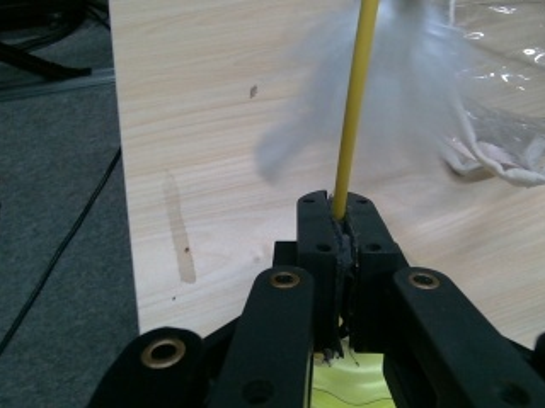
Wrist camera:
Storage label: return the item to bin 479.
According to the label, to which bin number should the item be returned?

Bin 479

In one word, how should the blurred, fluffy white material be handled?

Gently

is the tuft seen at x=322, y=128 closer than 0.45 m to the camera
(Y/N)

Y

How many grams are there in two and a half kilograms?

There are 2,500 grams in two and a half kilograms.

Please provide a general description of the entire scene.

A black gripper holds a thin yellow rod above a pale wooden surface, with a blurred, fluffy white mass near the far end of the rod. Clear plastic and a white item lie on the right side of the surface. On the left, a dark grey floor is visible with a black cable running across it.

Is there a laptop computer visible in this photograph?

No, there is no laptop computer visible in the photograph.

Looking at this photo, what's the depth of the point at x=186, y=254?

0.245 m

